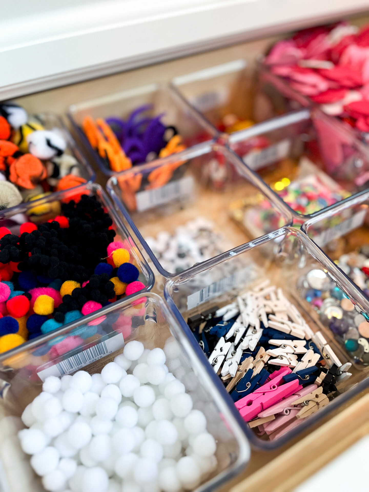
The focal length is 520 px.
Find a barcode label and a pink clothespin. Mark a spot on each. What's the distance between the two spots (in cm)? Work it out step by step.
Barcode label: pixel (83, 357), depth ≈ 22.5 cm
Pink clothespin: pixel (265, 397), depth ≈ 22.2 cm
Gap in the image plane ≈ 7.9 cm
Depth gap = 22.5 - 22.2 = 0.3 cm
Total distance = √(gap in the image plane² + depth gap²) = √(7.9² + 0.3²) = 7.9 cm
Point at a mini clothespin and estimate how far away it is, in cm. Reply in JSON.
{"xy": [311, 403], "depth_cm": 22.4}
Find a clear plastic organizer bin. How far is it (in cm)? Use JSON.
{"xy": [194, 207], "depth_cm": 32.7}
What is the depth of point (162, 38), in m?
0.272
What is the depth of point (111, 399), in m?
0.212
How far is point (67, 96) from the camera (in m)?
0.305
